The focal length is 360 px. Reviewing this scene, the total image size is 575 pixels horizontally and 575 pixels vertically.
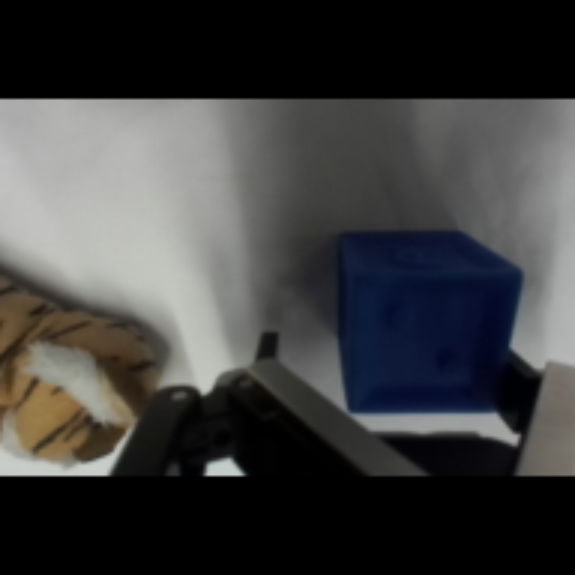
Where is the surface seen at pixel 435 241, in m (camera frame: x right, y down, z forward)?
(0.055, -0.017, 0.133)

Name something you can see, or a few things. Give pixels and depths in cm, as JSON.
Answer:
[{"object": "striped tiger plush", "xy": [43, 378], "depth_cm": 13.2}, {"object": "blue cube", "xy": [426, 315], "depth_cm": 11.2}]

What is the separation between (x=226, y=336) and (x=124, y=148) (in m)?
0.089

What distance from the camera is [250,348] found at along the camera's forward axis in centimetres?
17.3

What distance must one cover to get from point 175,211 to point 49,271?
2.50 inches

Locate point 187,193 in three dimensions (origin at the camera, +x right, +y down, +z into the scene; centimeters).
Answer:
(-4.1, -3.9, 15.0)

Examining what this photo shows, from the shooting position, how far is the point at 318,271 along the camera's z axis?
159 mm

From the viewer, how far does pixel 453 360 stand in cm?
11.8

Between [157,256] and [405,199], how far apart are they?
0.355 ft

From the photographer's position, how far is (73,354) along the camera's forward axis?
0.135 meters

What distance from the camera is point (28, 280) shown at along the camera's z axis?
16.5cm

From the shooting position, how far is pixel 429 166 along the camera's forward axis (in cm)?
14.3

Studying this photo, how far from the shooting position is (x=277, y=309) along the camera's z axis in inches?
6.53

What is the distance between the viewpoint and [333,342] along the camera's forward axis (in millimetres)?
170

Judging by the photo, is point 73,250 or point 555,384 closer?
point 555,384

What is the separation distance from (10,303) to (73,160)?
0.061 m

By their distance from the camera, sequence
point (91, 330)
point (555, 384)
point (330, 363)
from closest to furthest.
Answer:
point (555, 384)
point (91, 330)
point (330, 363)

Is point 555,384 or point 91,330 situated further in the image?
point 91,330
